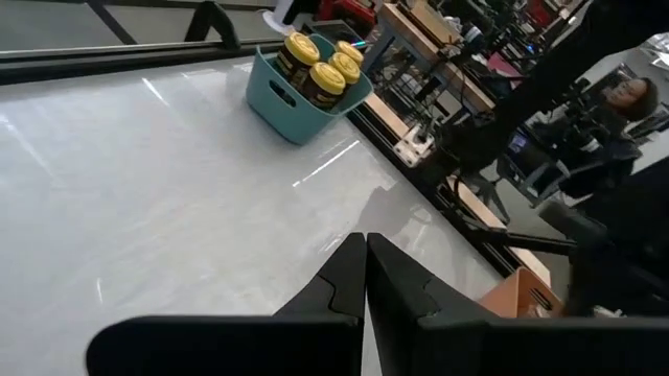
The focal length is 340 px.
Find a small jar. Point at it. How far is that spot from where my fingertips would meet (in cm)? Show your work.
Where the fingertips would meet: at (368, 250), depth ≈ 11.0 cm
Small jar: at (298, 55), depth ≈ 44.0 cm
Forward = object depth - fingertip depth = 44.0 - 11.0 = 33.0 cm
Right of the fingertips ≈ -6.0 cm
Down from the fingertips ≈ -19.5 cm
Distance = √(forward² + right² + down²) = √(33.0² + (-6.0)² + (-19.5)²) = 38.8 cm
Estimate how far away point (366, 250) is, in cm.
9.1
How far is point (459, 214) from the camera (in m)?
0.613
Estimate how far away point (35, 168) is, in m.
0.277
